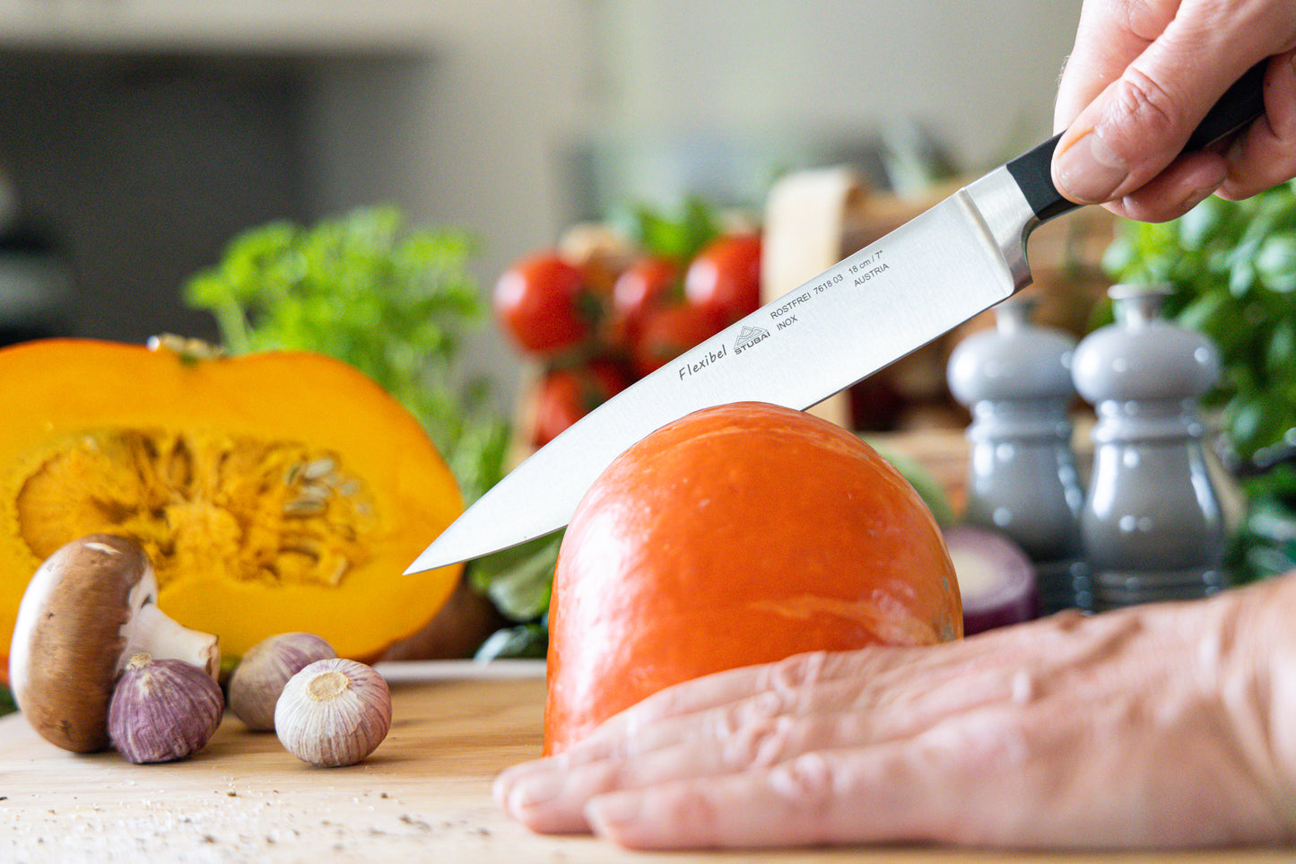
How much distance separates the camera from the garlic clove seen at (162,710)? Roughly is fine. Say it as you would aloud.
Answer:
fifty centimetres
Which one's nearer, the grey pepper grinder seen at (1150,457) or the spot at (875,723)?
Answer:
the spot at (875,723)
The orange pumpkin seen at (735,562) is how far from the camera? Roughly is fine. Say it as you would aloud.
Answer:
forty-four centimetres
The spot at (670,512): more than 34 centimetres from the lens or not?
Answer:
yep
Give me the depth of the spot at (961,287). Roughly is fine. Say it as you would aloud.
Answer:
fifty-five centimetres
